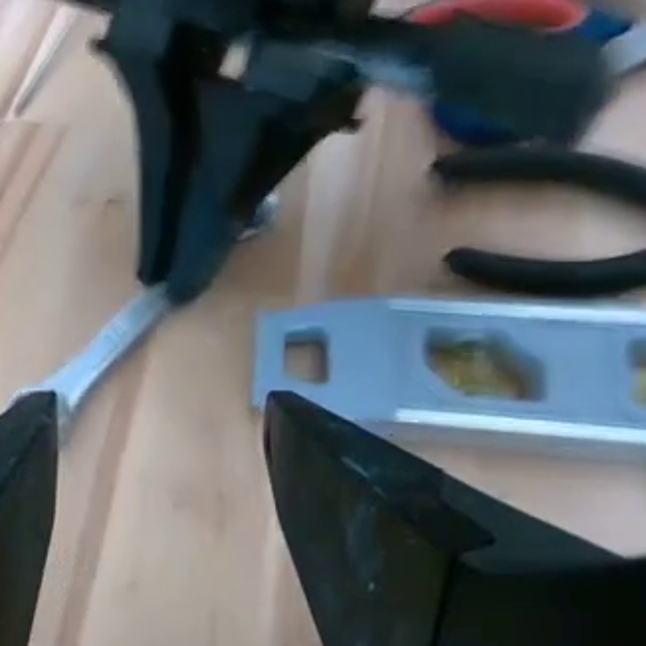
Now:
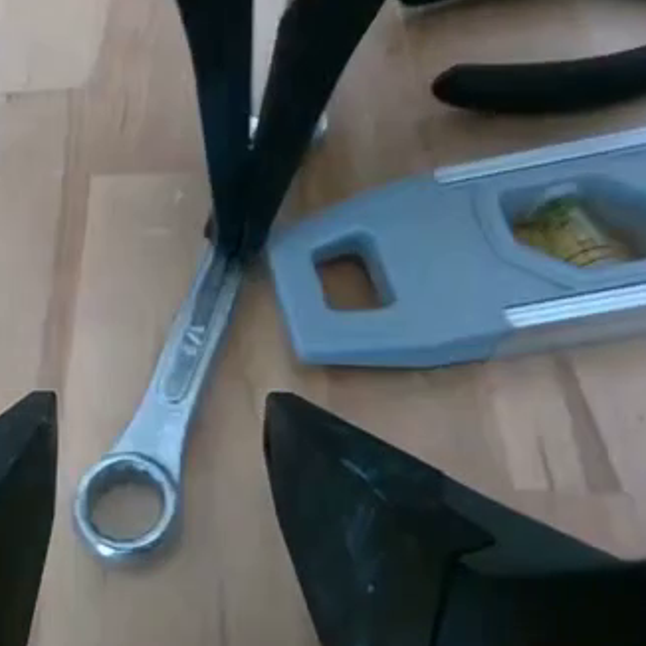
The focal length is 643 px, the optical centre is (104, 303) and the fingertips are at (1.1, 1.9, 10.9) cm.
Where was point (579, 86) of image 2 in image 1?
[555, 280]
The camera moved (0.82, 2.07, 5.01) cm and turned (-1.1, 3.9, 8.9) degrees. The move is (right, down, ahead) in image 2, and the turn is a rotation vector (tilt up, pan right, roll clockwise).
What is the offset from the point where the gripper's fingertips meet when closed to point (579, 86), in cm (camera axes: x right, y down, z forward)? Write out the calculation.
Same point in image 1: (555, 280)
Lens distortion: small
Without the rotation = (555, 280) rotated by (1.1, -3.9, -8.9) degrees = (484, 206)
Disparity in y = 206 - 86 = 120 px
Pixels from centre = 206 - 303 = -97 px
Depth = (focal length * move down - pixels from centre * move ahead) / disparity = (643 * 2.07 - (-97) * 5.01) / 120 = (1331.01 - (-485.97)) / 120 = 1816.98 / 120 = 15.1 cm
Right of the camera ~ 11.3 cm
Down from the camera ~ -5.2 cm
Offset = (right, down, depth) - fingertips = (11.3, -5.2, 15.1) - (1.1, 1.9, 10.9) = (10.2, -7.1, 4.2) cm
Is that point where the fingertips would close? no
